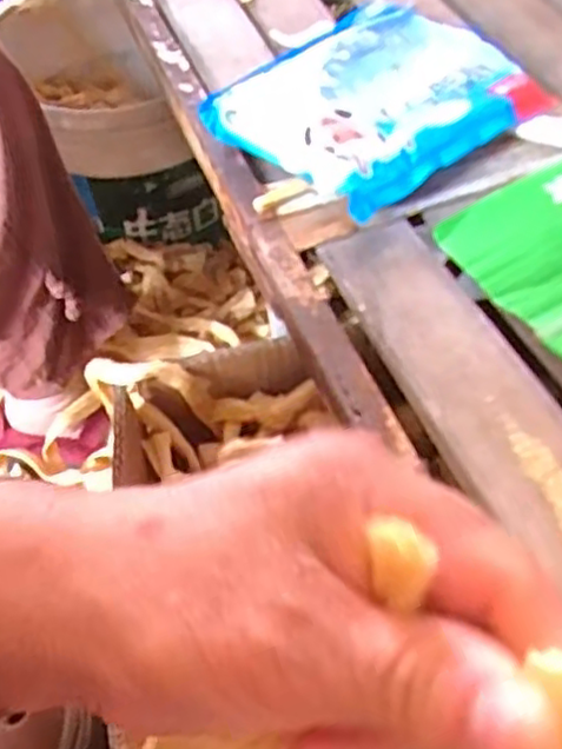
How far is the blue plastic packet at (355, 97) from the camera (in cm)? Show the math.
Edges: (199, 118), (553, 100)
Physical size ≈ 24.0 cm
Apparent size = √((553 − 199)² + (118 − 100)²) = 354 px
Focal length ≈ 780 px
Depth = focal length × physical size / apparent size = 780 × 24.0 / 354 = 52.9 cm
